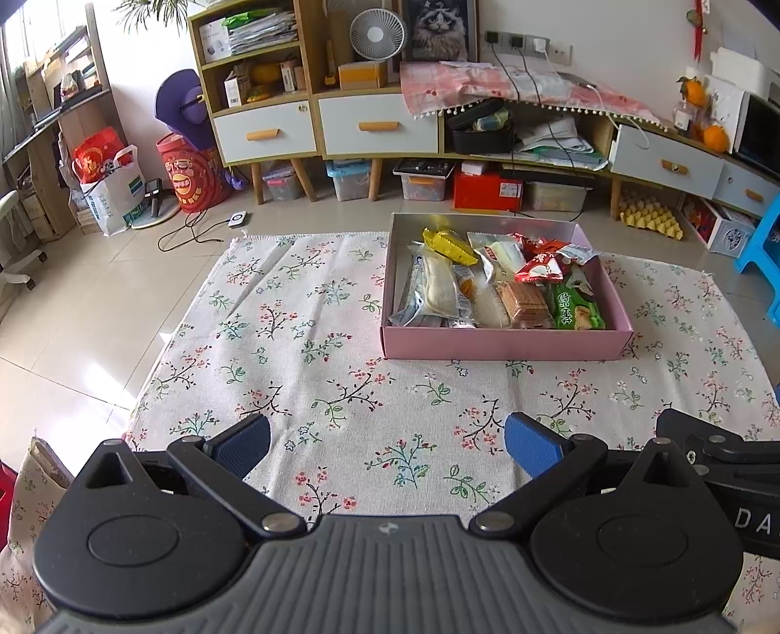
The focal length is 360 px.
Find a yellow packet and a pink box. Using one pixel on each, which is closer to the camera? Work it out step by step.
Yellow packet: at (445, 243), depth ≈ 37.1 cm
Pink box: at (437, 344), depth ≈ 32.2 cm
Compare the depths: 32.2 < 37.1
Answer: pink box
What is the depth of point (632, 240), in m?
0.99
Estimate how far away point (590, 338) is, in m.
0.30
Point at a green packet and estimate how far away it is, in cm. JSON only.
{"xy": [570, 298], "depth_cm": 32.6}
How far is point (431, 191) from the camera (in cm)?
113.7
